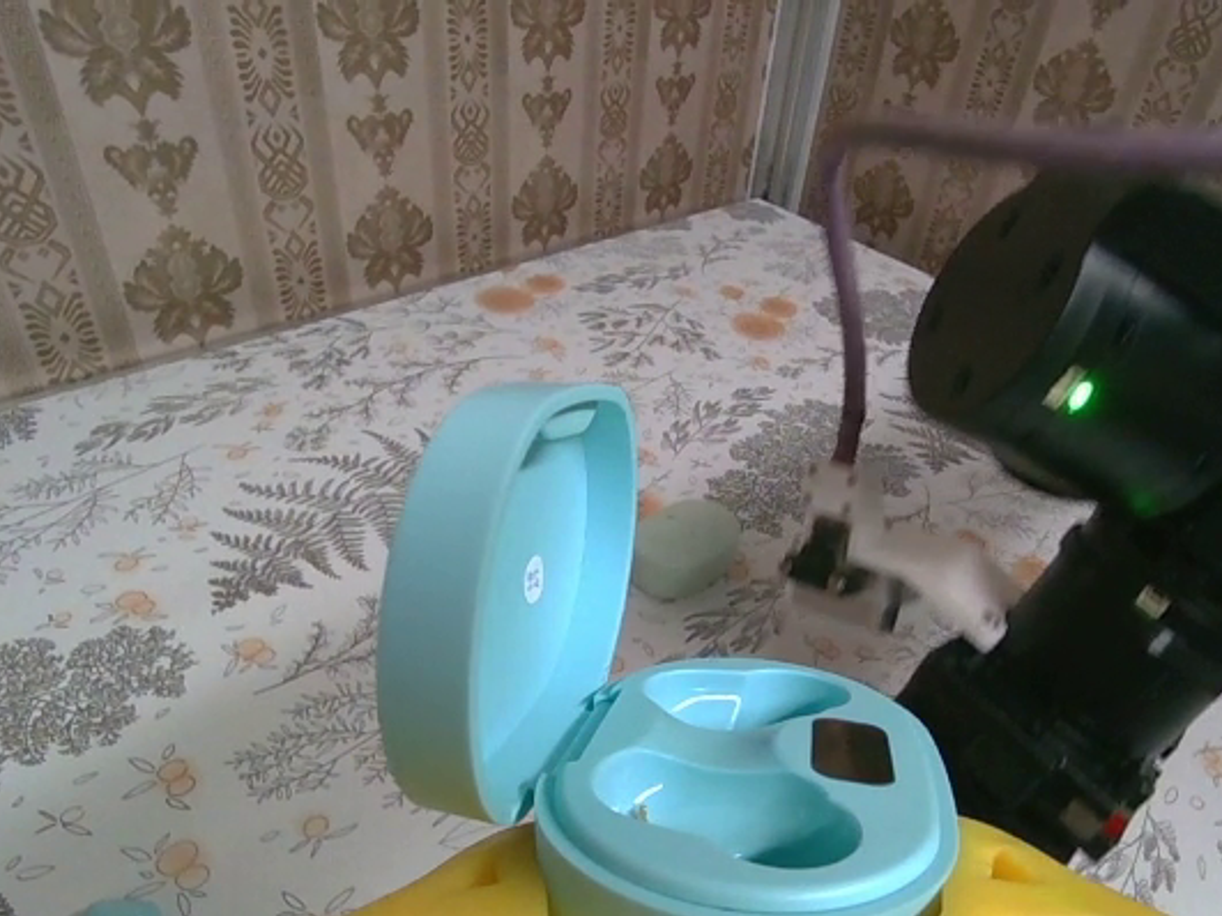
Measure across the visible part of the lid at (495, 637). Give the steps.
True span ≈ 3.7 cm
Endpoints: (463, 813), (543, 386)
Apparent span = sqrt((543 - 463)^2 + (813 - 386)^2) = 434 px
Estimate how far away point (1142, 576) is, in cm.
22.5
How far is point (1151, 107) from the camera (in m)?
0.675
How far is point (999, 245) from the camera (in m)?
0.199
